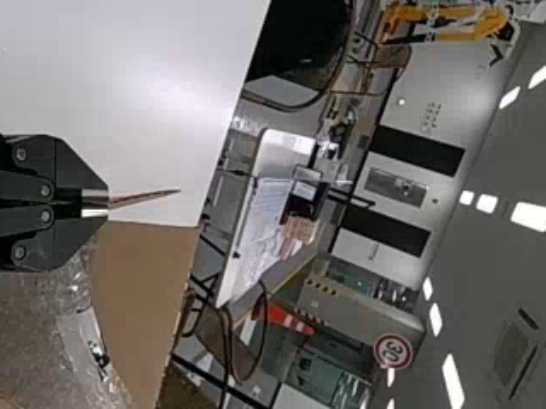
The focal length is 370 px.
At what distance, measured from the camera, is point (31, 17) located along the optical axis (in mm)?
261

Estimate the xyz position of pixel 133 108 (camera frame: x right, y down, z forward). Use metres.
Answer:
(-0.150, -0.104, 0.389)

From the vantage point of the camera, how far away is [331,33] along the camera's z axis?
1114 mm

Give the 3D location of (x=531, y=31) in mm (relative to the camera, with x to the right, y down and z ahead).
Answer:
(5594, -3766, 8184)

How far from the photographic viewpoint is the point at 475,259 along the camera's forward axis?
616.6 cm

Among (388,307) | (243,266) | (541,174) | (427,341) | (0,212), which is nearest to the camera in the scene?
(0,212)

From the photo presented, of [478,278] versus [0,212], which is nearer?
[0,212]

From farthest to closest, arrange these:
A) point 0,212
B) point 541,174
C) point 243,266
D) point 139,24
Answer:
point 541,174
point 243,266
point 139,24
point 0,212

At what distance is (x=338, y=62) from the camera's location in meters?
1.326

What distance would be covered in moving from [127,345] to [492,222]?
6.728 meters

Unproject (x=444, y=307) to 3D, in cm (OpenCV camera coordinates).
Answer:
(309.3, 187.2, 680.3)

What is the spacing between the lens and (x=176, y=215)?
0.545 m

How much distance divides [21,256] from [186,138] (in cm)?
39.7

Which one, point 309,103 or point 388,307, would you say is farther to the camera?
point 388,307

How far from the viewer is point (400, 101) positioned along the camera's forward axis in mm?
9197

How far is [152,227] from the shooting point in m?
0.505

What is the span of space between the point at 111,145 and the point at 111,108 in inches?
1.58

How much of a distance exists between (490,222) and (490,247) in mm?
676

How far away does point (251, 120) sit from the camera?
9.573 ft

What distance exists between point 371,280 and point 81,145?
10200 mm

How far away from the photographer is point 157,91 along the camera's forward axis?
41.4cm

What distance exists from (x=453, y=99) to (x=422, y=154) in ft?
4.636

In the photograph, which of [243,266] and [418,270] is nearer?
[243,266]
